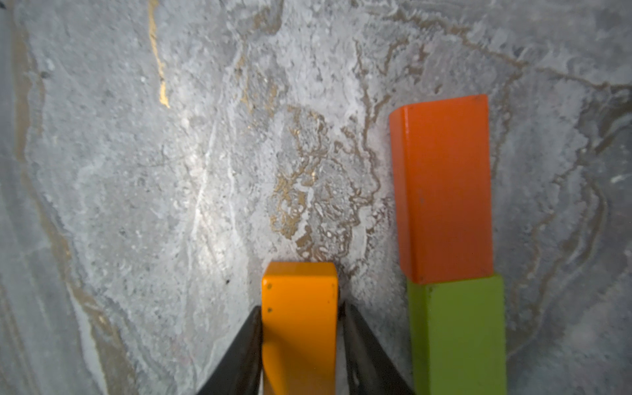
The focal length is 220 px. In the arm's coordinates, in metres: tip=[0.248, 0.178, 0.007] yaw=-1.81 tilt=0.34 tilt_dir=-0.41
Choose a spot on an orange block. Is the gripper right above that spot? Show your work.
Orange block: pixel (439, 132)
Spot straight below the gripper: (307, 319)
Offset right in the picture ≈ 0.043 m
Offset up in the picture ≈ 0.071 m
Picture right, in the arm's axes = (cos(yaw), sin(yaw)) = (cos(-1.81), sin(-1.81)) = (-0.237, -0.972)
Picture up, in the arm's axes = (-sin(yaw), cos(yaw)) = (0.972, -0.237)
Move = offset right * picture right + offset up * picture up = 0.043 * (-0.237, -0.972) + 0.071 * (0.972, -0.237) = (0.059, -0.059) m
New position = tip + move = (0.248, 0.178) + (0.059, -0.059) = (0.307, 0.119) m
Length of the move = sqrt(0.059^2 + (-0.059)^2) = 0.083 m
Lined up (within 0.02 m)? 0.083 >= 0.02, so no
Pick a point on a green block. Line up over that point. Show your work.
Green block: pixel (457, 310)
Spot straight below the gripper: (307, 319)
Offset right in the picture ≈ 0.053 m
Offset up in the picture ≈ 0.013 m
Picture right, in the arm's axes = (cos(yaw), sin(yaw)) = (cos(-1.81), sin(-1.81)) = (-0.237, -0.972)
Picture up, in the arm's axes = (-sin(yaw), cos(yaw)) = (0.972, -0.237)
Move = offset right * picture right + offset up * picture up = 0.053 * (-0.237, -0.972) + 0.013 * (0.972, -0.237) = (0.000, -0.055) m
New position = tip + move = (0.248, 0.178) + (0.000, -0.055) = (0.248, 0.123) m
Length of the move = sqrt(0.000^2 + (-0.055)^2) = 0.055 m
Lined up already (within 0.02 m)? 0.055 >= 0.02, so no
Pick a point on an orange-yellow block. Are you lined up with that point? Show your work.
Orange-yellow block: pixel (299, 285)
Spot straight below the gripper: (307, 319)
Offset right in the picture ≈ -0.004 m
Offset up in the picture ≈ 0.021 m
Picture right, in the arm's axes = (cos(yaw), sin(yaw)) = (cos(-1.81), sin(-1.81)) = (-0.237, -0.972)
Picture up, in the arm's axes = (-sin(yaw), cos(yaw)) = (0.972, -0.237)
Move = offset right * picture right + offset up * picture up = -0.004 * (-0.237, -0.972) + 0.021 * (0.972, -0.237) = (0.021, -0.001) m
New position = tip + move = (0.248, 0.178) + (0.021, -0.001) = (0.269, 0.177) m
Length of the move = sqrt(0.021^2 + (-0.001)^2) = 0.021 m
Lined up (within 0.02 m)? 0.021 >= 0.02, so no
